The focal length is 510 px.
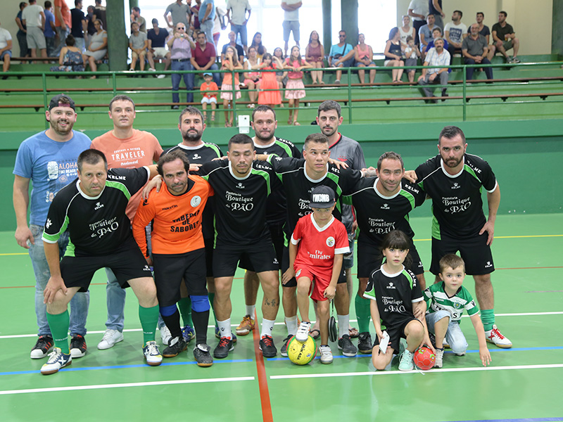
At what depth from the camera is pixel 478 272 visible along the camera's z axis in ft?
18.0

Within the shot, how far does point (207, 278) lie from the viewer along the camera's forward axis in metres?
5.70

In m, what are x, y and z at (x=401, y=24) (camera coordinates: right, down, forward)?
(5.16, -8.01, 21.92)

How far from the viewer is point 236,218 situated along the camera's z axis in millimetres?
5340

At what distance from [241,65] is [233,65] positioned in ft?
0.87

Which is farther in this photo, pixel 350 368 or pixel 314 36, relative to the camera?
pixel 314 36

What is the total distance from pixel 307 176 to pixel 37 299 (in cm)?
313

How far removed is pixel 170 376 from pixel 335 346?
1767 millimetres

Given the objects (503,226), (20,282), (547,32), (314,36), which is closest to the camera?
(20,282)

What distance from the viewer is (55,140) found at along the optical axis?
17.6 feet

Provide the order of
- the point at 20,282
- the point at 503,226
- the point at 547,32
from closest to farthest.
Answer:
the point at 20,282
the point at 503,226
the point at 547,32

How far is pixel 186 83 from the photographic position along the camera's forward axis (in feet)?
48.3

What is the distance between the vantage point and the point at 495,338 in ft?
17.6

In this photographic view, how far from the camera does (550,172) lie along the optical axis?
13.6 metres

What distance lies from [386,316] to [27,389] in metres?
3.36

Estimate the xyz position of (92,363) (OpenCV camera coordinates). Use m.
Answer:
(-1.89, 1.53, 5.11)

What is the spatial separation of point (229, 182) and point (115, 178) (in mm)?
1138

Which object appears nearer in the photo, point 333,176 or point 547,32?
point 333,176

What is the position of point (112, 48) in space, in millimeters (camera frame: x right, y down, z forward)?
(-5356, -5156, 16125)

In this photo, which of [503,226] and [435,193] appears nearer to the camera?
[435,193]

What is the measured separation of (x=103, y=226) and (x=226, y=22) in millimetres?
15710

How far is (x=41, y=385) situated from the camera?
4625mm

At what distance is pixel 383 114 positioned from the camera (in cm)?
1545
